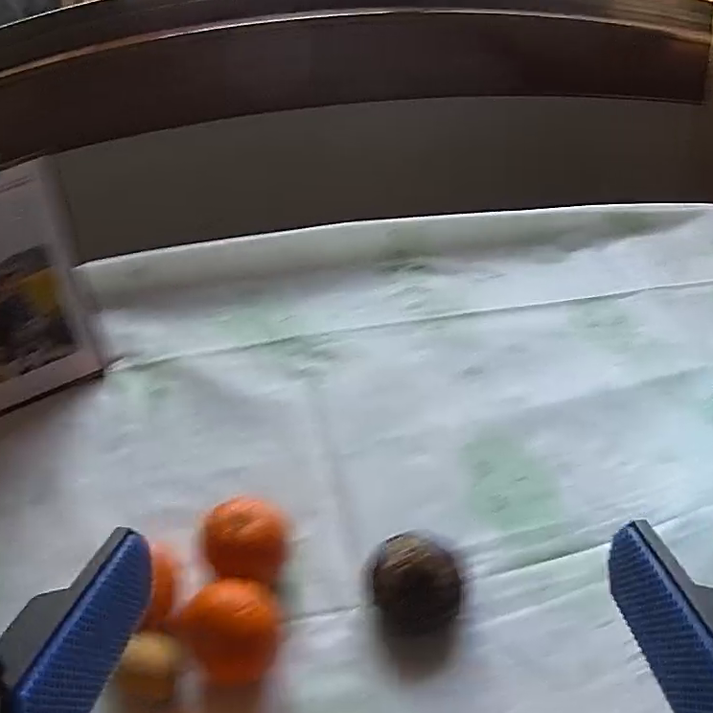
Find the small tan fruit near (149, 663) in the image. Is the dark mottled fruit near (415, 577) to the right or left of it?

Right

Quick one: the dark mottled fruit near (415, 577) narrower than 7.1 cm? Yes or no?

Yes

